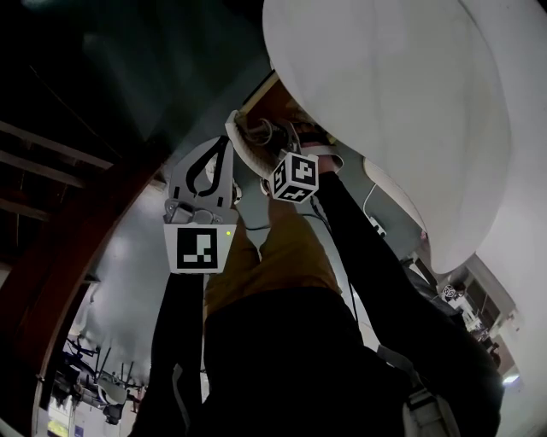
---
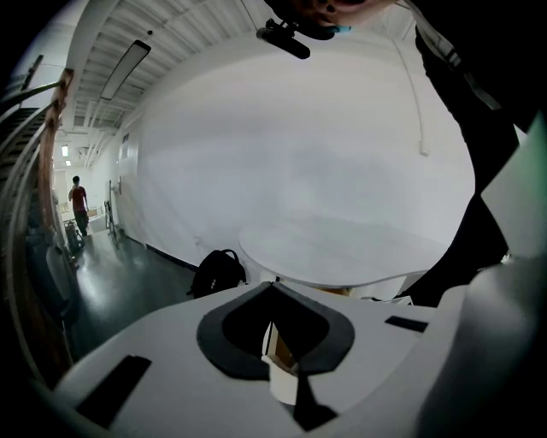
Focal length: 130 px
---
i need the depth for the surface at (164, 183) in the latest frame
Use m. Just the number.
1.061
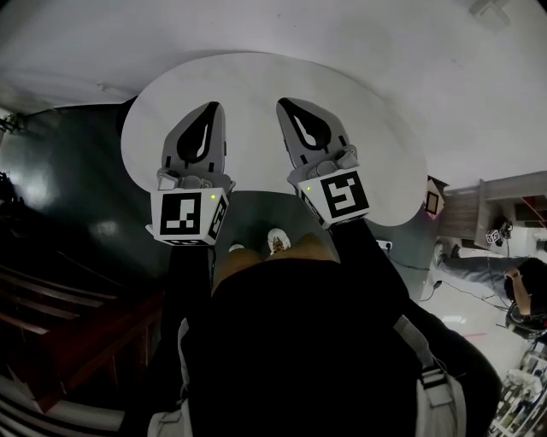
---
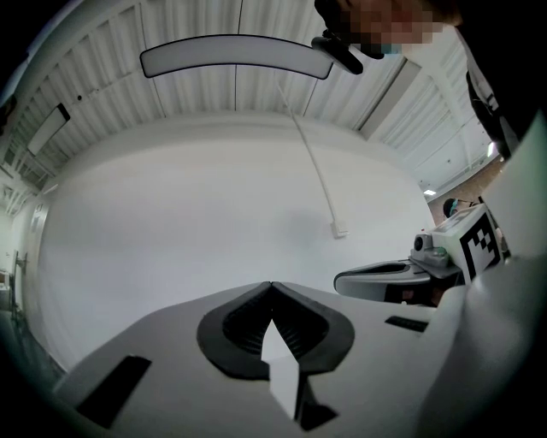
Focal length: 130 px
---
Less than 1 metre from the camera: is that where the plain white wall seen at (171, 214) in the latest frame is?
Yes
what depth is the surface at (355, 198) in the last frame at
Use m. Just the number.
0.689
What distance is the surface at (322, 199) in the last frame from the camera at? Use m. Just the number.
0.647
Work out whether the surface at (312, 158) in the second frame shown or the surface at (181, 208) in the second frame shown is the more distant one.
surface at (181, 208) in the second frame shown
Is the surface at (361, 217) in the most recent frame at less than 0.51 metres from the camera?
No
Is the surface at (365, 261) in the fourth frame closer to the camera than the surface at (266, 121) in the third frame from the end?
Yes
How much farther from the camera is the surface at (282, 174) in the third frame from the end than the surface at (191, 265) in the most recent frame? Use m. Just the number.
0.293
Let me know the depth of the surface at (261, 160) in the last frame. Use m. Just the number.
0.693
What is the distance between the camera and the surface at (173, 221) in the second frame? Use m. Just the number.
1.133
